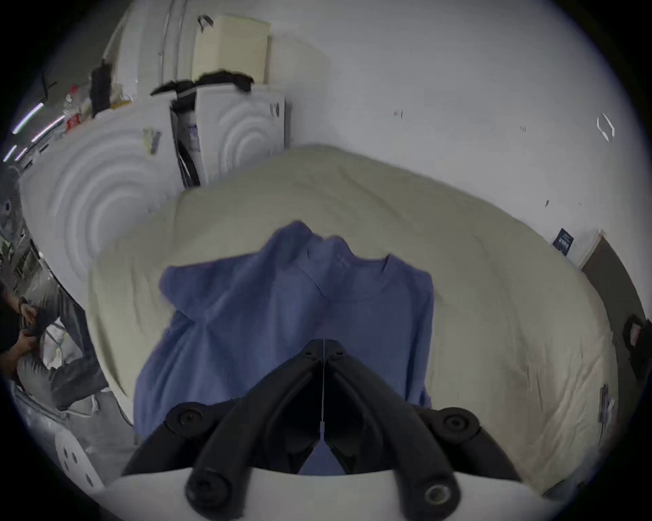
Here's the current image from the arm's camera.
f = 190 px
### How far does the camera sit from pixel (319, 344)?
0.102 m

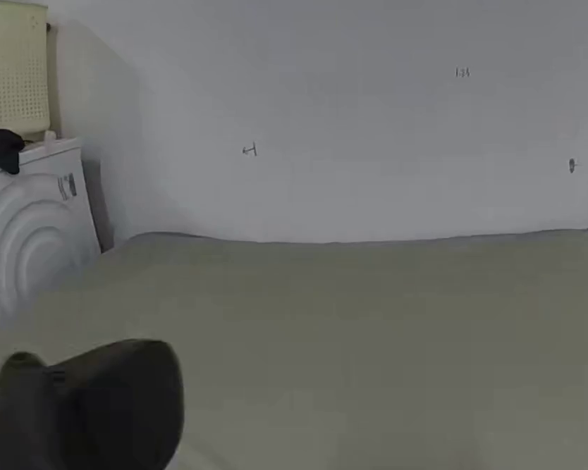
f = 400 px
### How far does the camera sit from pixel (271, 398)?
0.570 m

